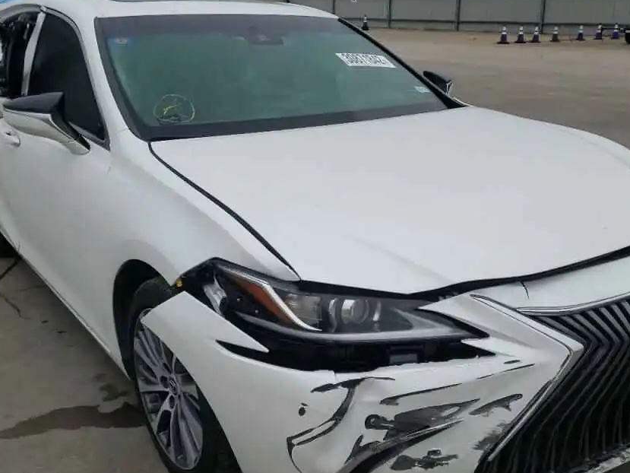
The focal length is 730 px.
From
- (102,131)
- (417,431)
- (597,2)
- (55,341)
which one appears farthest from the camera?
(597,2)

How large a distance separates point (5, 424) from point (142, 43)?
5.65ft

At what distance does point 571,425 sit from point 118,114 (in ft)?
6.53

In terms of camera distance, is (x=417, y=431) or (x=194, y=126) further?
(x=194, y=126)

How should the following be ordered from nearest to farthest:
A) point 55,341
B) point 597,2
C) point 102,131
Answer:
point 102,131
point 55,341
point 597,2

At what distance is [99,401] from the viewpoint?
323 centimetres

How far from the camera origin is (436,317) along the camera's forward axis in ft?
6.18

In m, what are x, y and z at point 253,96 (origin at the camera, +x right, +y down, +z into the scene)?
(-0.27, -0.61, 3.23)

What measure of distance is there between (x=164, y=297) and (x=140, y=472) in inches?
31.8

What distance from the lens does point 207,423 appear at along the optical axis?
7.37ft

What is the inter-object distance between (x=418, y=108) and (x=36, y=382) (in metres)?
2.22

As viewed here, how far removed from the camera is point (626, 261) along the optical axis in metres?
2.13

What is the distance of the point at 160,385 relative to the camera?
2571 millimetres

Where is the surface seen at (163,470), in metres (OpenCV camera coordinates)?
(-0.56, 0.87, 2.72)

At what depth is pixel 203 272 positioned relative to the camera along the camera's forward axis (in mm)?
2123

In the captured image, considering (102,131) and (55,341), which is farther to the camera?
(55,341)

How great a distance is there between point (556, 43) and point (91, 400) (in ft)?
89.7

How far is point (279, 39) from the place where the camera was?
11.9 ft

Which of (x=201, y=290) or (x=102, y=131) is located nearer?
(x=201, y=290)

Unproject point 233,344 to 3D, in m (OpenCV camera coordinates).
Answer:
(-0.22, 0.30, 2.00)

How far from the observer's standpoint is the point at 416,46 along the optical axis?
25952mm

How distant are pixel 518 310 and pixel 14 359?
2698mm

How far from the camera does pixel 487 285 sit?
1931 millimetres
